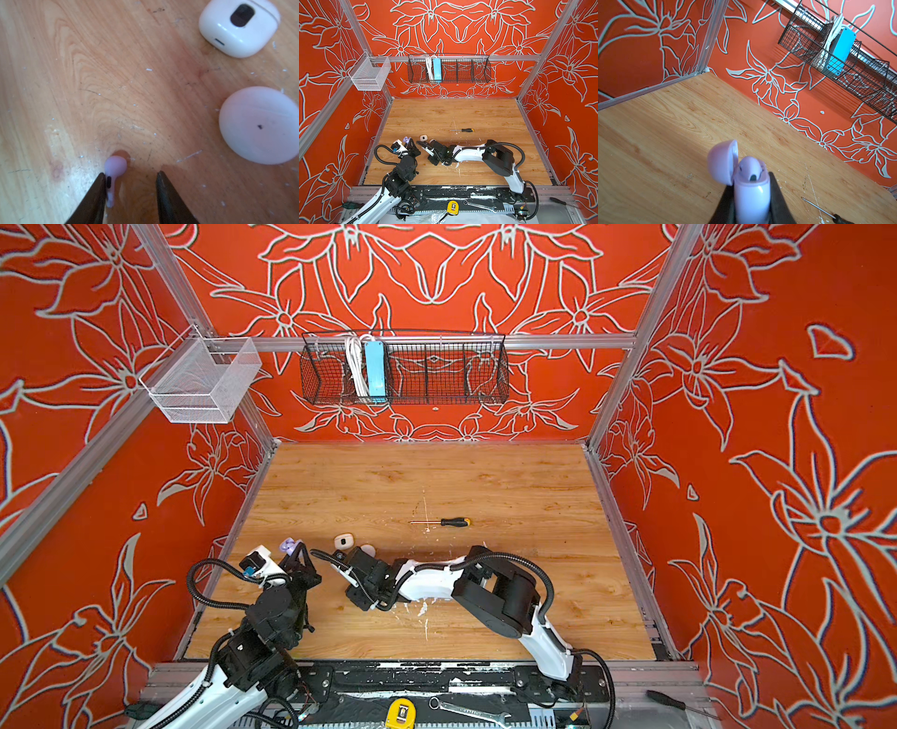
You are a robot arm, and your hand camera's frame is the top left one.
Work out how far left or right the round pale case near (x=262, y=125) is from the claw. (Unit: inches) Just the number. Count right as positive.
=> +3.4
How far away from the fingertips is the squarish white case near (x=239, y=24) in inches? Just the number.
=> 5.2
gripper to the loose earbud near (x=115, y=165): go left or go right?
=> left
Along the gripper's pointing direction, how far is the fingertip plane from the loose earbud near (x=115, y=165) in inches? Just the number.
=> 0.2
